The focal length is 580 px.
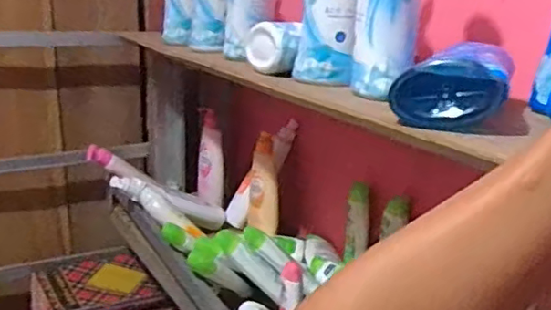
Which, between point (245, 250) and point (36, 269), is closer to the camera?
point (245, 250)

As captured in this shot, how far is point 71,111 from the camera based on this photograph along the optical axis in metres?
1.313

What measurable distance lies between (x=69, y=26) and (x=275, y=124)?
523 mm

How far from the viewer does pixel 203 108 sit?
4.143 feet

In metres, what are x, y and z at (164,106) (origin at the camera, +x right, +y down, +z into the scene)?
(-0.249, -0.109, 1.303)

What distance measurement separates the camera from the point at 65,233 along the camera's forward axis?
1406 mm

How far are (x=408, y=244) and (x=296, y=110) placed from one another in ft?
3.073

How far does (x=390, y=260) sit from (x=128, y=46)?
3.697 ft

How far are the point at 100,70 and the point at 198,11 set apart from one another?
1.268 ft

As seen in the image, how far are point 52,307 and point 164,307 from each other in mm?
232

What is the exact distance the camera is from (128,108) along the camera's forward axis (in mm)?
1396

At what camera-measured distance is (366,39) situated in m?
0.647

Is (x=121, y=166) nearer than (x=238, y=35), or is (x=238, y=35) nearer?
(x=238, y=35)

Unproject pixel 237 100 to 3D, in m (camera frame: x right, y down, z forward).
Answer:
(-0.081, -0.114, 1.234)

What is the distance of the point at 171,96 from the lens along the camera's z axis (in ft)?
4.258

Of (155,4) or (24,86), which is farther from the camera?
(155,4)

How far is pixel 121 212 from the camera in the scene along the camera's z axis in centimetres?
115.6

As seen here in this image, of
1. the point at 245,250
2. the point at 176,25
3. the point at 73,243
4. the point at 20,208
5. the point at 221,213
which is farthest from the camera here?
the point at 73,243

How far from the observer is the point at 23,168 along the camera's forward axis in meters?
1.202

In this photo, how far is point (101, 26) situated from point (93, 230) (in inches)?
19.52

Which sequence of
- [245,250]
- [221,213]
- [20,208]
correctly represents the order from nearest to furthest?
[245,250] < [221,213] < [20,208]

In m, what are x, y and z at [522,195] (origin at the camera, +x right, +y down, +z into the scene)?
(0.101, 0.017, 0.240)

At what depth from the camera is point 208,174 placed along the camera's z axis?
1246mm
